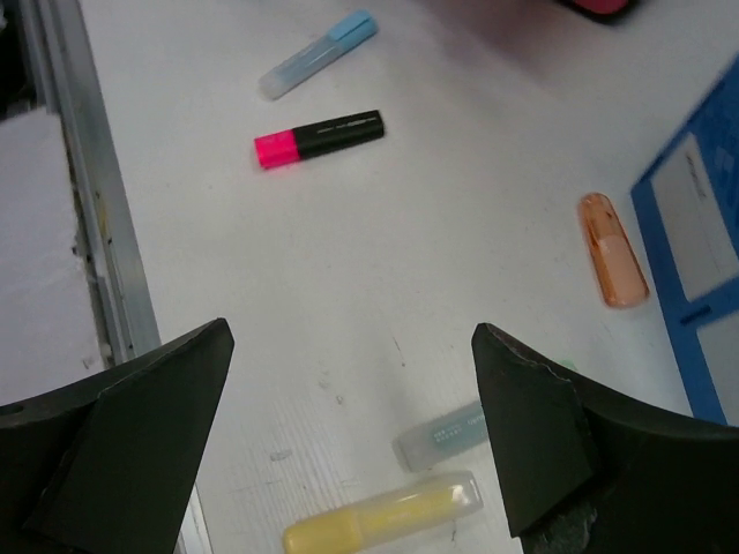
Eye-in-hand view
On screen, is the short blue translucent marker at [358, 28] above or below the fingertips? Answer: above
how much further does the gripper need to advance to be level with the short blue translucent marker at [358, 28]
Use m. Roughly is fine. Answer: 0.34 meters
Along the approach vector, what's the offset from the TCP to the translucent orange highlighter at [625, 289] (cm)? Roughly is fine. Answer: 10 centimeters
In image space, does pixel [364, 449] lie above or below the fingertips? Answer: below
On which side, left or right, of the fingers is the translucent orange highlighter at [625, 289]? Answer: right
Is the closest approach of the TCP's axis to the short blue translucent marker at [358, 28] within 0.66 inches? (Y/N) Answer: N
